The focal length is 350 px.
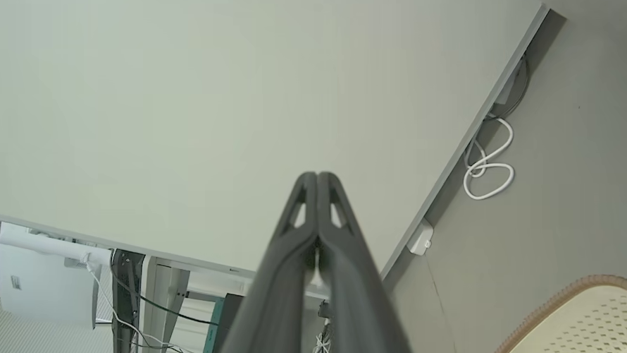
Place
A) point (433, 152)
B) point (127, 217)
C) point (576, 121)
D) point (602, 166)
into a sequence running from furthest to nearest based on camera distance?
point (127, 217), point (433, 152), point (576, 121), point (602, 166)

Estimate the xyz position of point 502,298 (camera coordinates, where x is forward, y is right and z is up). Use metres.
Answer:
(0.666, 0.369, -0.238)

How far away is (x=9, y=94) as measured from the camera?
0.704 meters

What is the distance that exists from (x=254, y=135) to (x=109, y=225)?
1.584 ft

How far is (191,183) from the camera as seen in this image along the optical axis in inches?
33.17

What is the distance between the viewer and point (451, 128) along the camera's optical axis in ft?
2.532

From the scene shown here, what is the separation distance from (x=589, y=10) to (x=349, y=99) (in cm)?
48.0

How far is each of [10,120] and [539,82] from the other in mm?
1143

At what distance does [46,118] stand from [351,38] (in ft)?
2.214

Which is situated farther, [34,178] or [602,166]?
[34,178]

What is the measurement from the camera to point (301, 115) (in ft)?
2.456

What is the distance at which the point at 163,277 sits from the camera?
1.071m

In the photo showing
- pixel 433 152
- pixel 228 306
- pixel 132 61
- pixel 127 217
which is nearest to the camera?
pixel 132 61

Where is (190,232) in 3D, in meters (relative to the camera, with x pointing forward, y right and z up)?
(0.933, -0.330, -0.149)

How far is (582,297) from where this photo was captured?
1.217 feet

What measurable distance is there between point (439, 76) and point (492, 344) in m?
0.540

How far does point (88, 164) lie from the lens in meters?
0.806

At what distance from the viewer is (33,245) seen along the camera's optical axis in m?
1.017

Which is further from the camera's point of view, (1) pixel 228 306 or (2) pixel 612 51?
(1) pixel 228 306

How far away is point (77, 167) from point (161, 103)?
11.20 inches

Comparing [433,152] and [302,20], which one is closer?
[302,20]

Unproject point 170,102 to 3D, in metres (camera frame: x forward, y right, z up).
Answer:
(0.725, -0.302, 0.158)

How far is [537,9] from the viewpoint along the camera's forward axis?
24.87 inches
